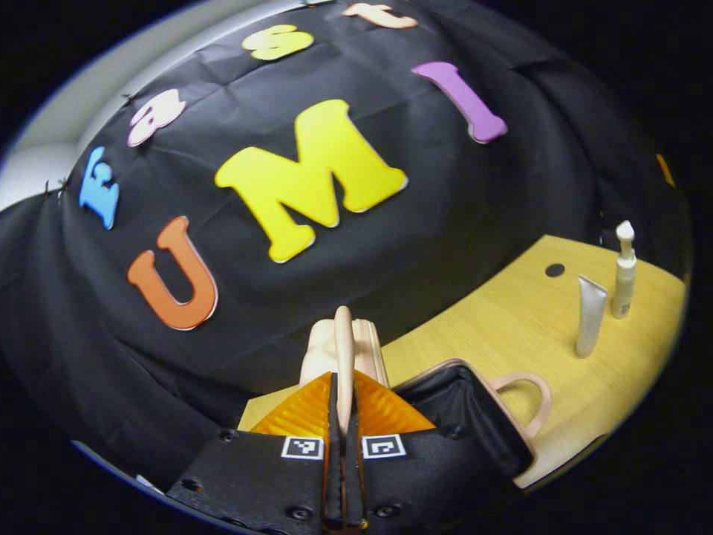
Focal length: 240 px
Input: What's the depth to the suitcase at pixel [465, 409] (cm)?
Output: Estimated at 27.4cm.
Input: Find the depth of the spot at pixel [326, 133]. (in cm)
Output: Roughly 41.0cm from the viewpoint.
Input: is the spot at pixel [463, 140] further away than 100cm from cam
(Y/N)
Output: N
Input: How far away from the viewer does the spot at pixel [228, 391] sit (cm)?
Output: 57.8cm or so.
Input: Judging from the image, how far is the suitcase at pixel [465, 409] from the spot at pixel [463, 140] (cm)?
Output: 60.7cm
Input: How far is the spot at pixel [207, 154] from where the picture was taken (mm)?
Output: Somewhere near 399mm.
